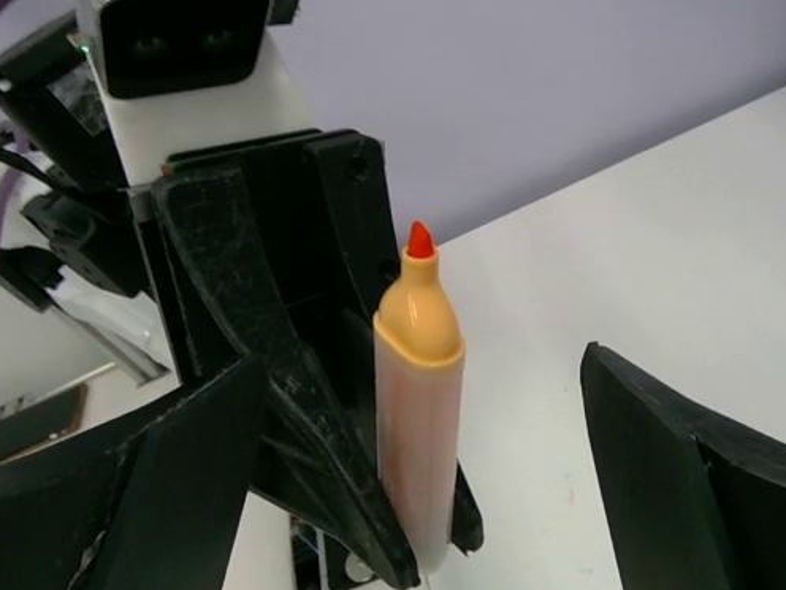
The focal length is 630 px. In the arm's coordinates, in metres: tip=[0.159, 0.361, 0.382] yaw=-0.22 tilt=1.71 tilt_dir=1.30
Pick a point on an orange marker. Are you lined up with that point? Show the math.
Orange marker: pixel (419, 341)
Going straight down, the gripper lands at: (423, 363)
Offset right in the picture: about 0.007 m
Offset up in the picture: about -0.012 m (as if seen from straight overhead; perspective puts the point's pixel above the landing spot)
Picture right, in the arm's axes = (cos(yaw), sin(yaw)) = (cos(-0.22), sin(-0.22)) = (0.976, -0.218)
Picture up, in the arm's axes = (-sin(yaw), cos(yaw)) = (0.218, 0.976)
Move = offset right * picture right + offset up * picture up = 0.007 * (0.976, -0.218) + (-0.012) * (0.218, 0.976) = (0.004, -0.013) m
Goal = tip + move = (0.159, 0.361) + (0.004, -0.013) = (0.163, 0.348) m
Length of the move = sqrt(0.004^2 + (-0.013)^2) = 0.014 m
Lined up (within 0.02 m)? 0.014 < 0.02, so yes
